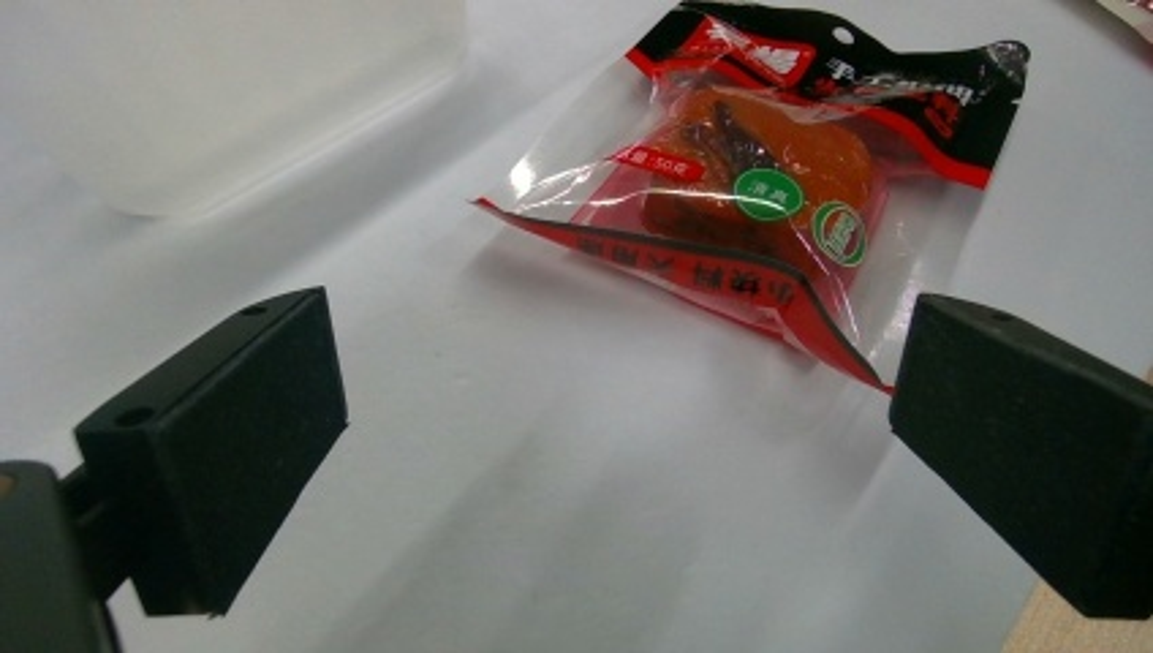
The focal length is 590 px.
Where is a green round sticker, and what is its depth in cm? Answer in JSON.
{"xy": [770, 197], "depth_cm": 14.4}
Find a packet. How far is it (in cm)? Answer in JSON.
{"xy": [719, 170], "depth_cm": 15.1}
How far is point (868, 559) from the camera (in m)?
0.12
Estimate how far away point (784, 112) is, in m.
0.17
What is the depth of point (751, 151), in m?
0.15
